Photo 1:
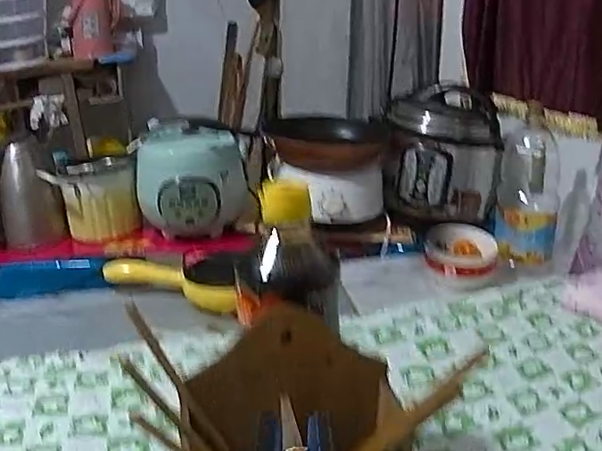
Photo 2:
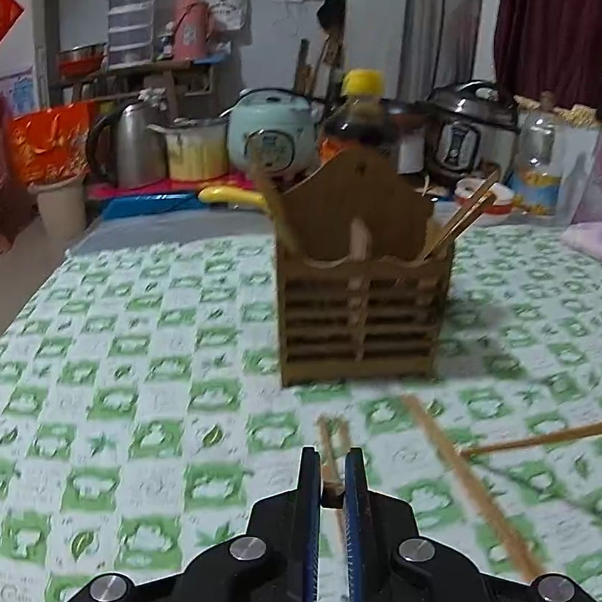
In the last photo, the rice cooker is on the right.
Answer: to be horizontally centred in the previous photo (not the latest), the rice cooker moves right.
